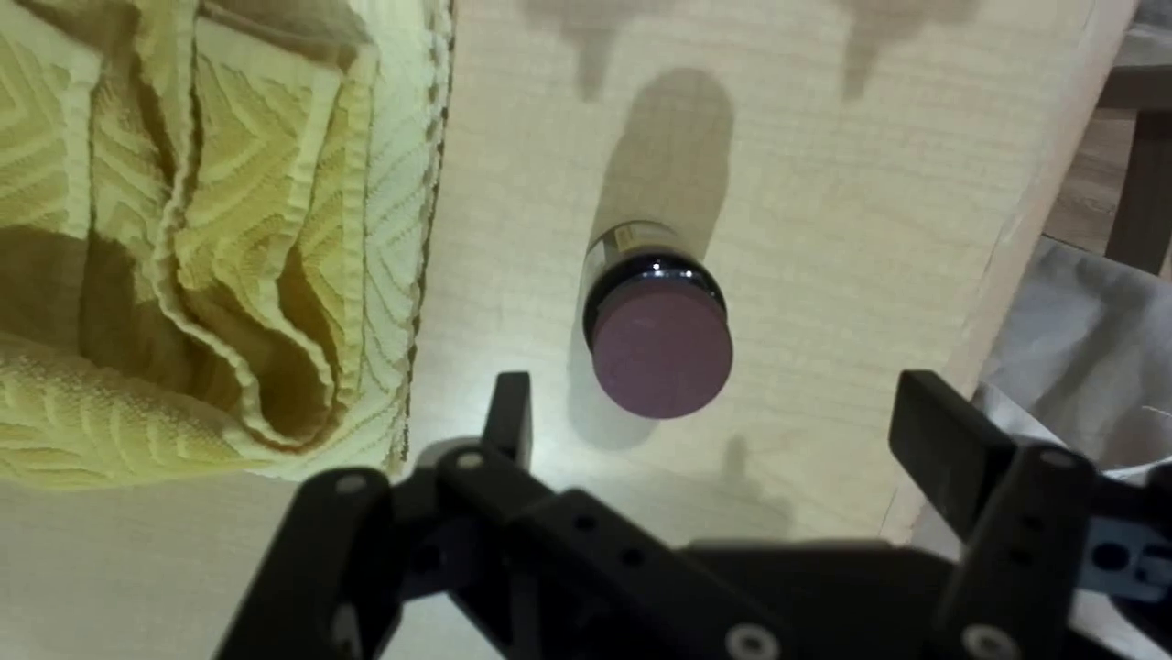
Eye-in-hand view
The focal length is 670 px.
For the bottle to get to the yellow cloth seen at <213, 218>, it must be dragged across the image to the left.
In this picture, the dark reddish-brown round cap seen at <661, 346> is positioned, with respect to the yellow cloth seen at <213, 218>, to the right.
